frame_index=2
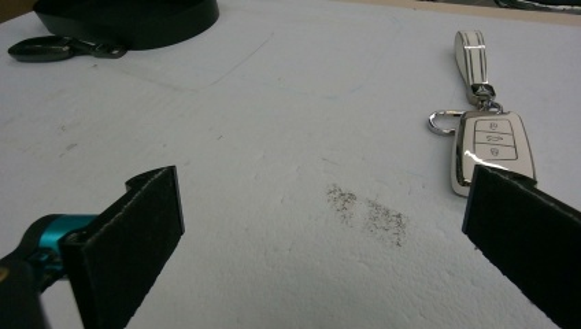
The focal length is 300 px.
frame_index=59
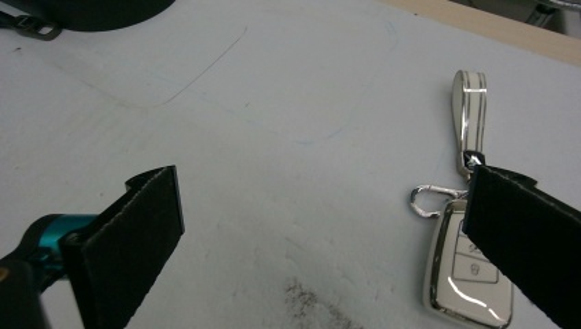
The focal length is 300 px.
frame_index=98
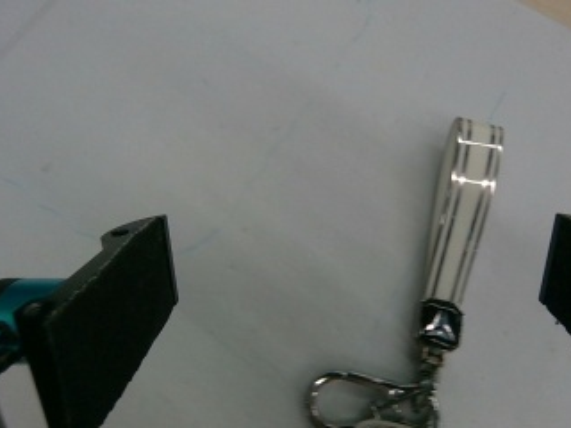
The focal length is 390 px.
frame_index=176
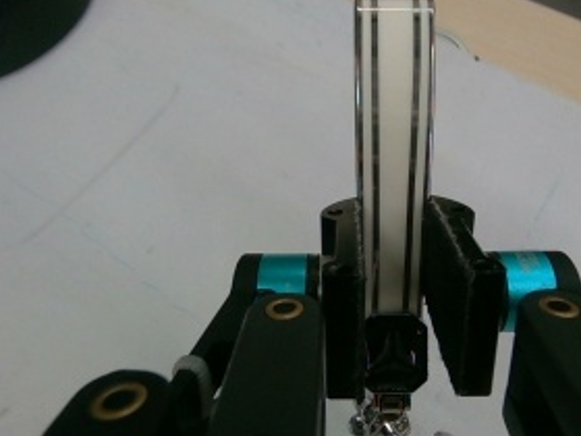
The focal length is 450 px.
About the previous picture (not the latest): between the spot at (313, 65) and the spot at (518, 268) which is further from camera the spot at (313, 65)
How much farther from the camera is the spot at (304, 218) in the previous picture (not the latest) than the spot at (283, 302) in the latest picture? 0.085m
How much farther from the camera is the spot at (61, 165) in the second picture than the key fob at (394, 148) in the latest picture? 0.115m
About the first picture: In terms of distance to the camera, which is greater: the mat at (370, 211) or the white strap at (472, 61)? the white strap
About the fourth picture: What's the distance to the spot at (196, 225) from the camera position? 0.228m
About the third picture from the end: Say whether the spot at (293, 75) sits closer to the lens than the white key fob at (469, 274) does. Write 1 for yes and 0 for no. 0
